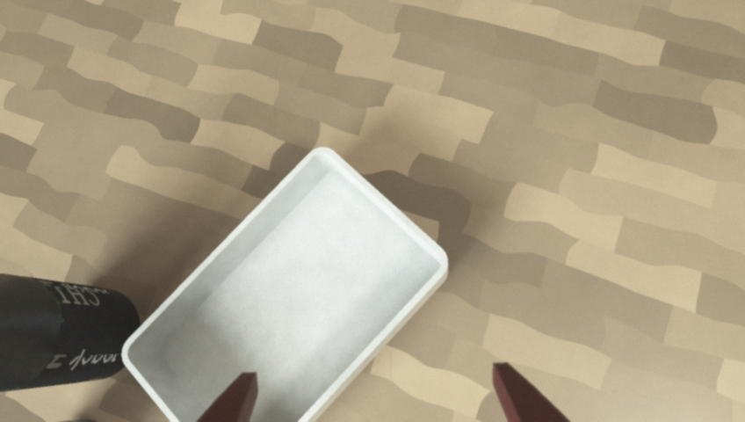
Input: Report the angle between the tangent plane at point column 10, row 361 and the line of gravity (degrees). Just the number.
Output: 30
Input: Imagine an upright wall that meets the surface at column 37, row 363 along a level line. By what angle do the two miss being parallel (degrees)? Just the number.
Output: 0
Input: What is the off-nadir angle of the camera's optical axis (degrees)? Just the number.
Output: 16
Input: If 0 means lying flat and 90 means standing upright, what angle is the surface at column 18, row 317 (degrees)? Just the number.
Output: 60
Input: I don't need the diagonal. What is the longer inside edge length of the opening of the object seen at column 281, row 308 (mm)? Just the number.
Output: 140
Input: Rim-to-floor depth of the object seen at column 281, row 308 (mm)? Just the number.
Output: 31
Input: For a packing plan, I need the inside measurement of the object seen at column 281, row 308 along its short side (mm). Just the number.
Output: 85
